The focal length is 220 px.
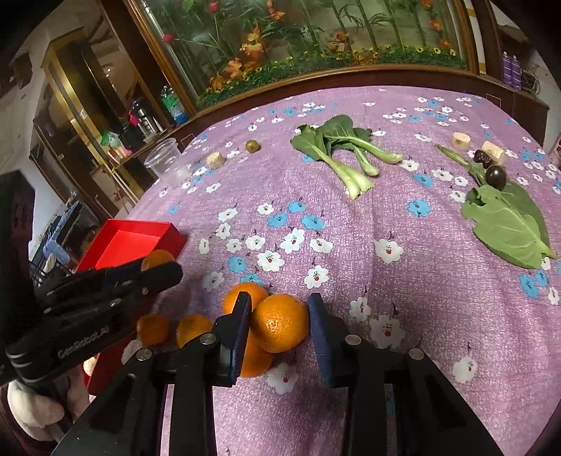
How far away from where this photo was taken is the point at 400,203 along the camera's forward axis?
0.572 ft

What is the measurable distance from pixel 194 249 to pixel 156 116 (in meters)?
1.688

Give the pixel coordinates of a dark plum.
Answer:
(494,177)

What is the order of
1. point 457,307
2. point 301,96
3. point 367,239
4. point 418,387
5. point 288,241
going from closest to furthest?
point 418,387
point 457,307
point 367,239
point 288,241
point 301,96

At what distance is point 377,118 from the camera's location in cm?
30.1

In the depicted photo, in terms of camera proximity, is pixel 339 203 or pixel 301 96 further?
pixel 301 96

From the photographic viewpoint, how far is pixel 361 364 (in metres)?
0.062

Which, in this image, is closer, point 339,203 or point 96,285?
point 96,285

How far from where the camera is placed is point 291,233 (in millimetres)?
199

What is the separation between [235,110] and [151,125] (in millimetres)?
827

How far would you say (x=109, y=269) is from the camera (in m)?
0.134

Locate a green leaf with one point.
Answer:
(508,224)

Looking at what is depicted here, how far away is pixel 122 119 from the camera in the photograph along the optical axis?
1434mm

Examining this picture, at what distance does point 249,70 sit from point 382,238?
128.6cm

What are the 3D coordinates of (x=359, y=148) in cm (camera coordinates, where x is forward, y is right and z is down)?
(24.6, 10.6, -12.1)

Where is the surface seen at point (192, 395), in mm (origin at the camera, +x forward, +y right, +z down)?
(48, -25, 45)

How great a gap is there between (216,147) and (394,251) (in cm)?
41.9

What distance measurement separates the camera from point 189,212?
0.298m

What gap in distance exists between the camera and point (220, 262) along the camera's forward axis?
0.211 metres
